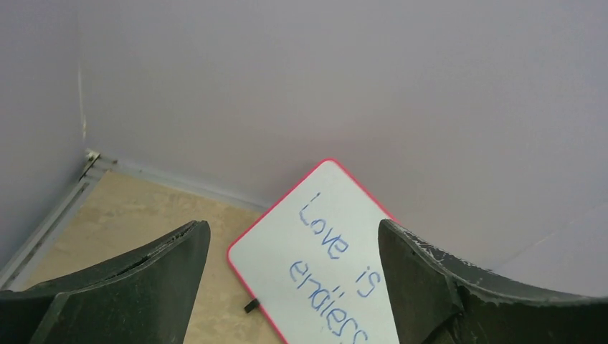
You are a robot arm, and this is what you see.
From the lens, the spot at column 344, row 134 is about 25.0 in away.
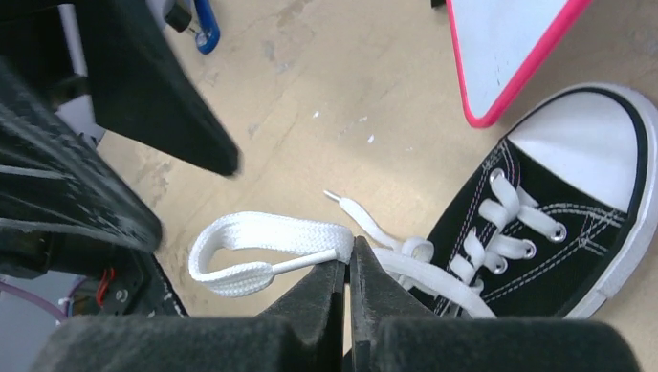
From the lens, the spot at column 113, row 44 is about 6.6 in away.
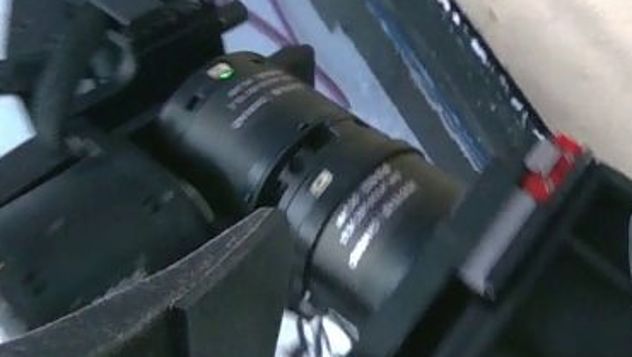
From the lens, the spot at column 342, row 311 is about 8.7 in away.
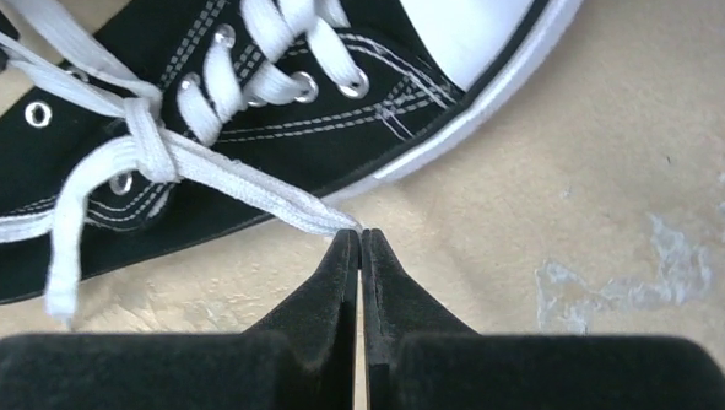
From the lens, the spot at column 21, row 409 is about 1.3 in away.
